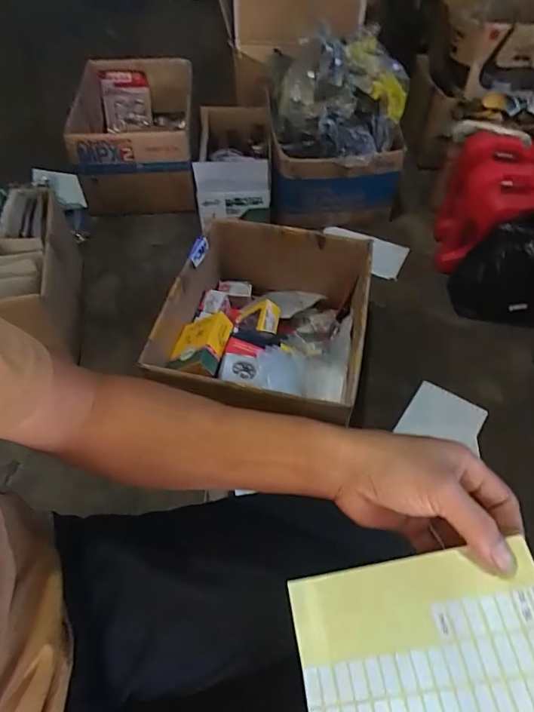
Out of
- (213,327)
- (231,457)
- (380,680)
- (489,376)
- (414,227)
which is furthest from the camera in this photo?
(414,227)

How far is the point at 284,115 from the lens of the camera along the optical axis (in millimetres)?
1122

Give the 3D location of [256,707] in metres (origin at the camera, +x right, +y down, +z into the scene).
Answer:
(-0.014, 0.479, 0.618)

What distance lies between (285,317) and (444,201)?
0.62 metres

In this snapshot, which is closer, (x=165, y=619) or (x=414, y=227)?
(x=165, y=619)

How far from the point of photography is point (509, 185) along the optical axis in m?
1.01

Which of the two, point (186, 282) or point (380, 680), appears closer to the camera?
point (380, 680)

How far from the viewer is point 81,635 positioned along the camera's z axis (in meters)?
0.43

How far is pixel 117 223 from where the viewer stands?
4.204 ft

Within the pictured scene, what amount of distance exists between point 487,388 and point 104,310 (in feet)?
2.88

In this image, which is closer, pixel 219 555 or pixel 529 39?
pixel 219 555

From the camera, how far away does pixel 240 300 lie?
105.4 centimetres

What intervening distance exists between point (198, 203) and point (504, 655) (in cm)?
113.0

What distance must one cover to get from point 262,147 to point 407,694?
122.7 cm

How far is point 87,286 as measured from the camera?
109.6cm

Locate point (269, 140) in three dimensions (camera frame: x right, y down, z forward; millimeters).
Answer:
(7, -556, 1173)

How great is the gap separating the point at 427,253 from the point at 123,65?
1.05 metres

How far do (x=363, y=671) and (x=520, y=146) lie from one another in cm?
116.3

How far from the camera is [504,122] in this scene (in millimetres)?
1172

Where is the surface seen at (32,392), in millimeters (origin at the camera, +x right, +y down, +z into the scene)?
(-167, 26, 323)

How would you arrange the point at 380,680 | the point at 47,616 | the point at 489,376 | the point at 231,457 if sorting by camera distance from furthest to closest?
the point at 489,376, the point at 47,616, the point at 231,457, the point at 380,680

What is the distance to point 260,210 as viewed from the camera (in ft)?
3.90

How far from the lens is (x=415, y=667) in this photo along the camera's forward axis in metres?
0.28
